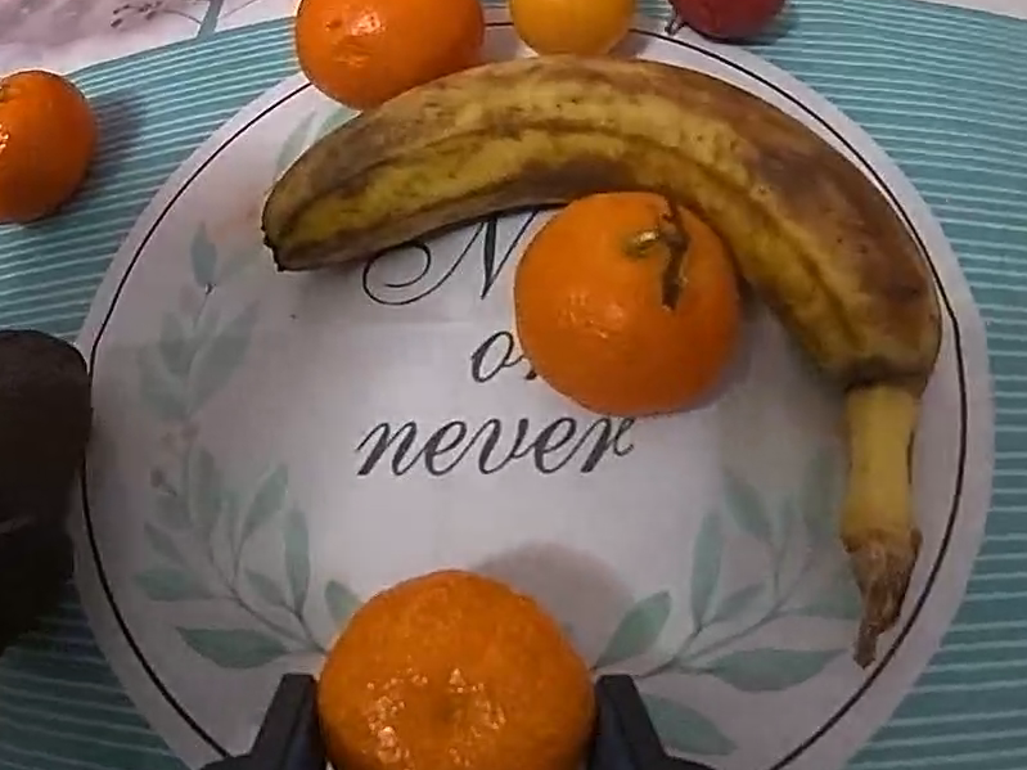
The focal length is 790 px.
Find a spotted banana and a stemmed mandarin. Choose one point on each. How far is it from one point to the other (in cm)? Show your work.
Spotted banana: at (634, 172), depth ~ 13.5 cm
Stemmed mandarin: at (627, 301), depth ~ 11.8 cm
Offset in the image plane ~ 3.0 cm
Depth offset = 13.5 - 11.8 = 1.7 cm
Total distance = sqrt(offset in the image plane**2 + depth offset**2) = sqrt(3.0**2 + 1.7**2) = 3.4 cm
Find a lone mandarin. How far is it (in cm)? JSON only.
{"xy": [19, 147], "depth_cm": 16.6}
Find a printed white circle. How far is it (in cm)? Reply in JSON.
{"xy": [223, 327], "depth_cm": 16.9}
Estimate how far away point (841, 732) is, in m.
0.122
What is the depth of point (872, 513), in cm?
11.6
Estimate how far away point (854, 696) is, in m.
0.123
